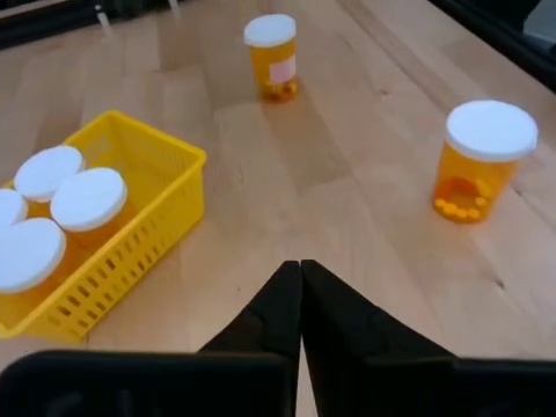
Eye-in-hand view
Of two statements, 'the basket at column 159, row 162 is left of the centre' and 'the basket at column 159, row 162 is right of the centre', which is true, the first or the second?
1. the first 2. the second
1.
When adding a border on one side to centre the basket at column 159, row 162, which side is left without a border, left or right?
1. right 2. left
1.
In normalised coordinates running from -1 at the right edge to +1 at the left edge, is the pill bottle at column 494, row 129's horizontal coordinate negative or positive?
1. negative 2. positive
1.
